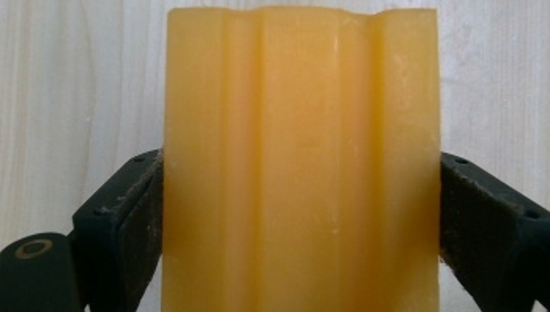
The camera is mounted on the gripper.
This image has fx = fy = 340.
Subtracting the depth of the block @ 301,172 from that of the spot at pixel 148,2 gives 9.9 cm.
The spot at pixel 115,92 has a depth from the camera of 17.3 cm.
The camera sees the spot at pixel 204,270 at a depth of 7.6 cm.
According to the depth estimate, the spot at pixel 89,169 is 17.2 cm from the camera.
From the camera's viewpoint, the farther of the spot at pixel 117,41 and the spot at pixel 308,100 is the spot at pixel 117,41.
